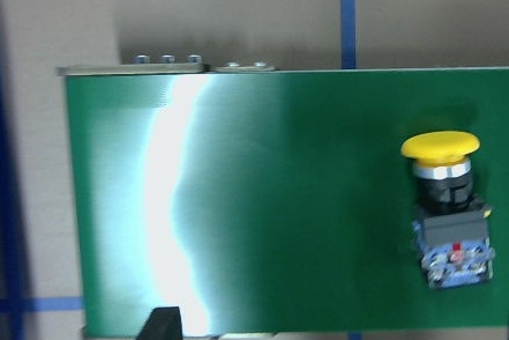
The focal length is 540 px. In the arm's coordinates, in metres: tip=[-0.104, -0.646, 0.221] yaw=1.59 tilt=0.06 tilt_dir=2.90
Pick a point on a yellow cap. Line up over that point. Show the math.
Yellow cap: at (440, 148)
Spot straight below the gripper: (329, 213)
Gap right in the image ~ 0.060 m
Gap up in the image ~ 0.038 m
Image right, in the arm's axes = (cos(yaw), sin(yaw)) = (cos(1.59), sin(1.59)) = (-0.019, 1.000)
Image up, in the arm's axes = (-sin(yaw), cos(yaw)) = (-1.000, -0.019)
Move = gap right * image right + gap up * image up = 0.060 * (-0.019, 1.000) + 0.038 * (-1.000, -0.019) = (-0.039, 0.059) m
New position = tip + move = (-0.104, -0.646) + (-0.039, 0.059) = (-0.143, -0.587) m
Length of the move = sqrt((-0.039)**2 + 0.059**2) = 0.071 m
Lined up before the move (within 0.02 m)? 0.071 >= 0.02, so no
